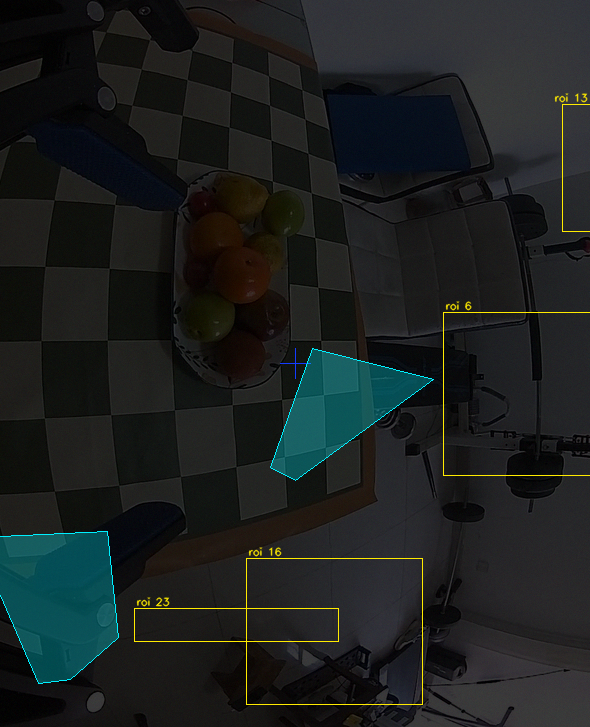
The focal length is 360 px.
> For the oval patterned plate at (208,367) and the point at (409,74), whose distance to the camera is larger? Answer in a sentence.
The point at (409,74) lies farther out.
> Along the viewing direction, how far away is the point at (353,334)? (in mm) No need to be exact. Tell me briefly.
Roughly 574 millimetres from the viewpoint.
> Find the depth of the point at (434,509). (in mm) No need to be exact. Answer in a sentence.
The camera is 2051 millimetres from the point at (434,509).
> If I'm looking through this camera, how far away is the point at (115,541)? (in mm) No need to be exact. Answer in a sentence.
It's 81 millimetres away.
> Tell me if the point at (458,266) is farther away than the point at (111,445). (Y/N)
Y
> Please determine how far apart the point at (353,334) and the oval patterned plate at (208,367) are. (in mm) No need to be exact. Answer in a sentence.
My estimate is 260 millimetres.
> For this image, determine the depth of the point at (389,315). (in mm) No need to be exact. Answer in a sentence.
The depth is 1112 millimetres.
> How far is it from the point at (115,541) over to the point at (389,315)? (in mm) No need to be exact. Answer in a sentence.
I get 1106 millimetres.
